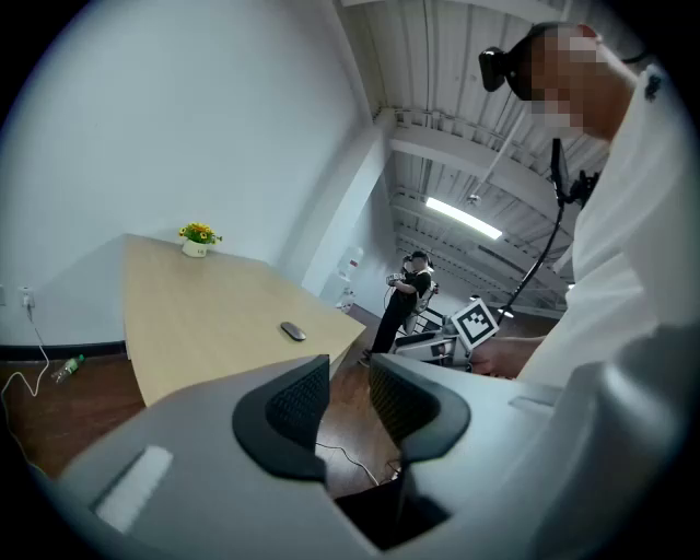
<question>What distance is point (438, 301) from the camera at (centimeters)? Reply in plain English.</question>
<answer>The z-distance from the camera to point (438, 301) is 434.5 centimeters.</answer>
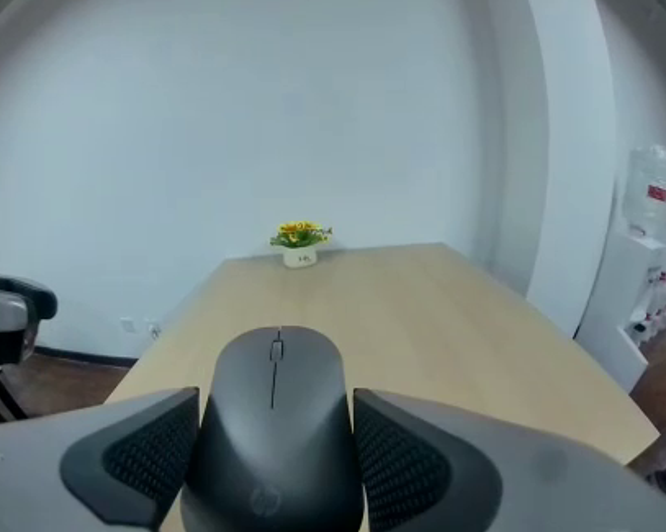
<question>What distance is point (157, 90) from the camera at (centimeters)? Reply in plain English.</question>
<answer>The z-distance from the camera to point (157, 90) is 74.7 centimeters.</answer>
